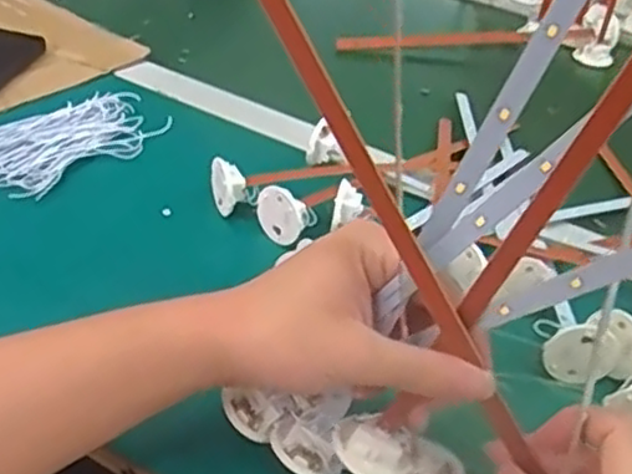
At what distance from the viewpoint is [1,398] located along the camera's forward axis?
12.39 inches

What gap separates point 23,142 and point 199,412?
0.299m

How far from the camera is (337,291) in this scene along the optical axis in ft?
1.098

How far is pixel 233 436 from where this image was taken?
39.0 centimetres

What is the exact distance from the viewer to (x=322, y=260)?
13.61 inches

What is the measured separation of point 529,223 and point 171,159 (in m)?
0.353

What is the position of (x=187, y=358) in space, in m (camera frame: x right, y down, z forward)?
(-0.054, 0.051, 0.333)

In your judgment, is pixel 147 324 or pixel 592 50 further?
pixel 592 50

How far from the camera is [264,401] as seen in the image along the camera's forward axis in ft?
1.284

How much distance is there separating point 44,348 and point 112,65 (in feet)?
1.452

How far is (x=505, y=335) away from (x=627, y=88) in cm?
21.7

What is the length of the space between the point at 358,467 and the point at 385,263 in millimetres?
95

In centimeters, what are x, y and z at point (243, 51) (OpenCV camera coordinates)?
(-11.2, -28.4, 123.5)

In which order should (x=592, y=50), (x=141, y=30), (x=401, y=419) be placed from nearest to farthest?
(x=401, y=419) < (x=592, y=50) < (x=141, y=30)

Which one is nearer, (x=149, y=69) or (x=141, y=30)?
(x=149, y=69)

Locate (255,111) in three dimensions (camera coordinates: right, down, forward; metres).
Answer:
(-0.052, -0.107, 0.686)

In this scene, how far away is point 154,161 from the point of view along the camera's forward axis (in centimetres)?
59.9

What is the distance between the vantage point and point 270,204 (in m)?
0.524

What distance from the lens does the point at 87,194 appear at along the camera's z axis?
0.559 metres

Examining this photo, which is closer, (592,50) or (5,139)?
(5,139)

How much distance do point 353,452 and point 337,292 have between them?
0.080m

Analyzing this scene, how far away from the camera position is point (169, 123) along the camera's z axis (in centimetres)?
64.4

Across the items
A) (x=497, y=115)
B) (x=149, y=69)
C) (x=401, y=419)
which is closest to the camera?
(x=497, y=115)
